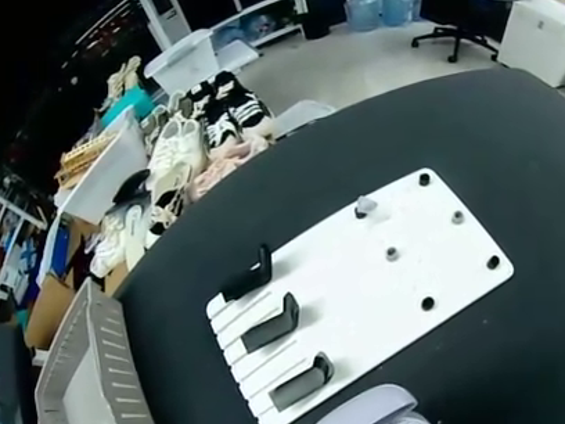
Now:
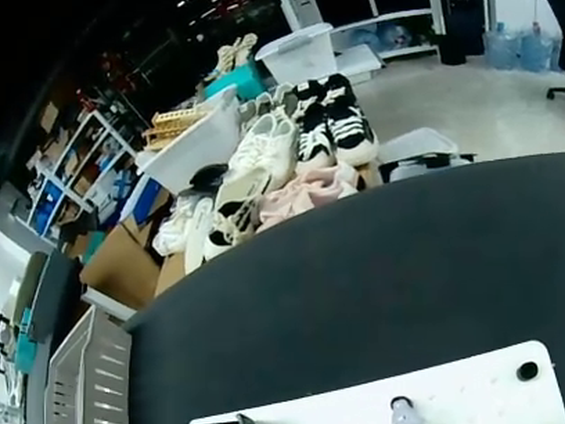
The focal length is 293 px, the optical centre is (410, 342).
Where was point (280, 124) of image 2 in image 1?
[184, 125]
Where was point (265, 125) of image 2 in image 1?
[171, 129]
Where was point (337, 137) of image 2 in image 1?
[240, 120]
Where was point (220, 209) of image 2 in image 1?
[157, 202]
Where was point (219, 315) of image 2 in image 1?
[212, 231]
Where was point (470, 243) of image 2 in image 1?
[372, 138]
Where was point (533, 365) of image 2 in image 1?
[426, 175]
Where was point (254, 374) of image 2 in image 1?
[254, 247]
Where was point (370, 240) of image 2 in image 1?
[311, 153]
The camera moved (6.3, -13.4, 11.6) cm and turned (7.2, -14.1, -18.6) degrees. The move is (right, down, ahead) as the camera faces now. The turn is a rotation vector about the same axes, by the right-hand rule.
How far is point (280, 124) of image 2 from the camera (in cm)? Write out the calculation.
In image 1: (184, 125)
Lens distortion: too large to triangulate
Depth by eye: about 60.8 cm
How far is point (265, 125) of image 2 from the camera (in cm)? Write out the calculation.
In image 1: (171, 129)
Lens distortion: too large to triangulate
Depth by eye: about 58.9 cm
